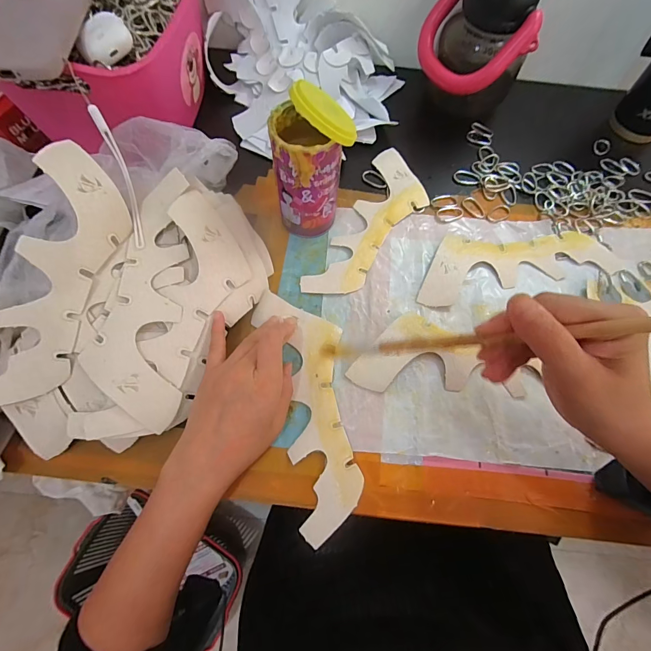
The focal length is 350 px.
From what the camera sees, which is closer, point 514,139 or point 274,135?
point 274,135

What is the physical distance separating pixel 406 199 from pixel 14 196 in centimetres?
42.2

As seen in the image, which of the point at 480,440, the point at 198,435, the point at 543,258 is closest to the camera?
the point at 198,435

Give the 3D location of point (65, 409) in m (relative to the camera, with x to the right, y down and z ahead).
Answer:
(-0.220, 0.071, 0.297)

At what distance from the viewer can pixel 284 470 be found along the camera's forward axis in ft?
1.015

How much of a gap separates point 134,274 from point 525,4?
1.604 ft

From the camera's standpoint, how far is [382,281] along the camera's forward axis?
38.3 cm

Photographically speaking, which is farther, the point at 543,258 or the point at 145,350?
the point at 543,258

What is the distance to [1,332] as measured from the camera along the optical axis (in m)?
0.301

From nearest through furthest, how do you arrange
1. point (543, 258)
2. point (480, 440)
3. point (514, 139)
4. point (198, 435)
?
point (198, 435) < point (480, 440) < point (543, 258) < point (514, 139)

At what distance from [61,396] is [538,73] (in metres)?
0.714

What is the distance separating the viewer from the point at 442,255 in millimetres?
385

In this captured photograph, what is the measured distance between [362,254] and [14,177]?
1.236 ft

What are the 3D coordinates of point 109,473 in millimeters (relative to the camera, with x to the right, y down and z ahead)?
(-188, 129, 307)

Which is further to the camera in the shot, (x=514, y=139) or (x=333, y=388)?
(x=514, y=139)

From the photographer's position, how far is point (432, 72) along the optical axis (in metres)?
0.439

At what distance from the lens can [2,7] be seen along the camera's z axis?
1.021ft

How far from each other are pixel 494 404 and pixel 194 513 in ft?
0.897

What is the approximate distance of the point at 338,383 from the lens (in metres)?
0.338

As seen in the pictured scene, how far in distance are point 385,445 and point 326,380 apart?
0.260ft

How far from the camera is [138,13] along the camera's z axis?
14.45 inches

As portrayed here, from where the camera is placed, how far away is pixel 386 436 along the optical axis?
32.1 cm

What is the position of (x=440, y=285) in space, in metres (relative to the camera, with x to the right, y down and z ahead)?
(0.122, -0.043, 0.374)
